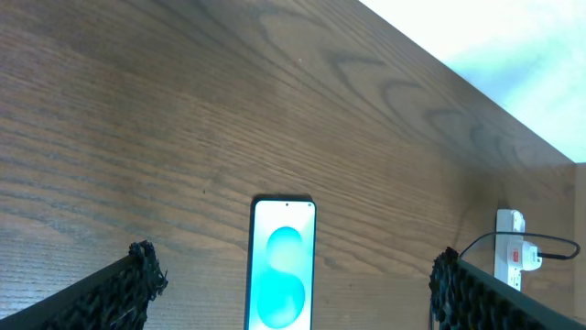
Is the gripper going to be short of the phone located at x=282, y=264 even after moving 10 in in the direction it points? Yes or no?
no
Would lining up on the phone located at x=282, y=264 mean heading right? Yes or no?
no
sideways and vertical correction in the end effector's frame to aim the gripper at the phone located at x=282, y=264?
0.5 in to the left, then 6.0 in down
